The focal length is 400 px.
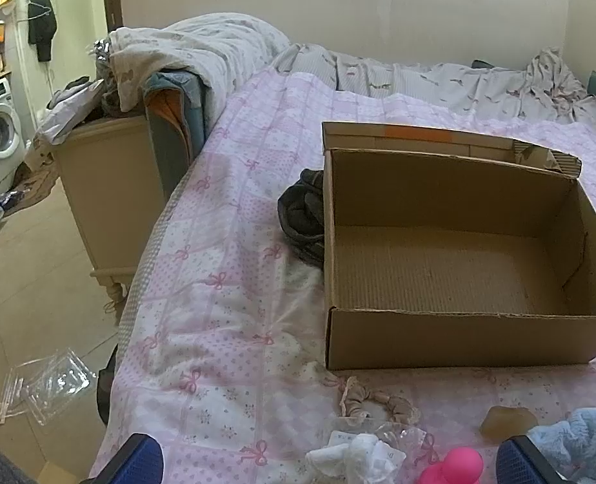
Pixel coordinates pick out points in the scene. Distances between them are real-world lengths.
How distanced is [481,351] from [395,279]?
0.12 meters

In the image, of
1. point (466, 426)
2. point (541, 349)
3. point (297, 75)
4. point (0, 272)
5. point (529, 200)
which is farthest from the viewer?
point (0, 272)

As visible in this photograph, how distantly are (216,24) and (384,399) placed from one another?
1.23 meters

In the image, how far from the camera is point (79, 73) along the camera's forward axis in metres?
2.94

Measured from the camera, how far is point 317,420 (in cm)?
27.2

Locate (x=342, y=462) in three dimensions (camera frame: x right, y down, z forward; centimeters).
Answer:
(2.6, 13.0, 20.9)

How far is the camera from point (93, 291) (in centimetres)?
121.9

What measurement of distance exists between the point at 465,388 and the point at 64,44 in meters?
3.73

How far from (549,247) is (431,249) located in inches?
6.14

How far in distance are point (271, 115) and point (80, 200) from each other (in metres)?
0.56

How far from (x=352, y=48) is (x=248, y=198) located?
1.41 metres

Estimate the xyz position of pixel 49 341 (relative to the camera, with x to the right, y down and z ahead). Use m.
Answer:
(-0.784, 0.270, 1.043)

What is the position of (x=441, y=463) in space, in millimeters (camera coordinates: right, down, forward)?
(96, 145, 222)

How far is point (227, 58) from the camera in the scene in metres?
0.78

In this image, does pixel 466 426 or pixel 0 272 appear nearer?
pixel 466 426

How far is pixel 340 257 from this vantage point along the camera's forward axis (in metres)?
0.41

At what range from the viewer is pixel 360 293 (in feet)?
1.25

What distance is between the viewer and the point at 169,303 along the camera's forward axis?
1.358 ft

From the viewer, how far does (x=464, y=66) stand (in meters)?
1.43

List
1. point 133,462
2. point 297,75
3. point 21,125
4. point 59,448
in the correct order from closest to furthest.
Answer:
point 133,462 → point 59,448 → point 297,75 → point 21,125

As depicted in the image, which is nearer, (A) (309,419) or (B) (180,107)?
(A) (309,419)

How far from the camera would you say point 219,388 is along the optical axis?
0.30 meters

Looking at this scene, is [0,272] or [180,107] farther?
[0,272]
